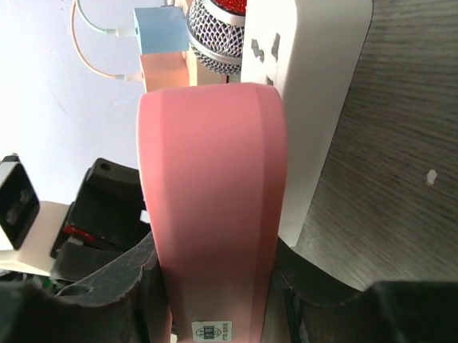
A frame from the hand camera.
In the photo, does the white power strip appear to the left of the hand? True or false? false
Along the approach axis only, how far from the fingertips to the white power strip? about 1.4 in
